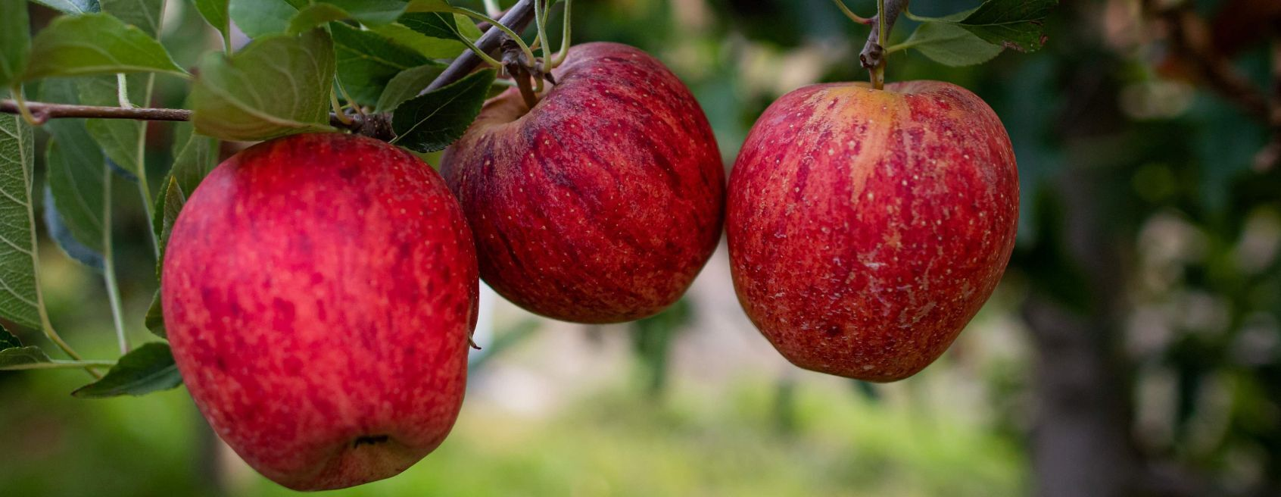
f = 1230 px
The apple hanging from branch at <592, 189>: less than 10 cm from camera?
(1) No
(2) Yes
1
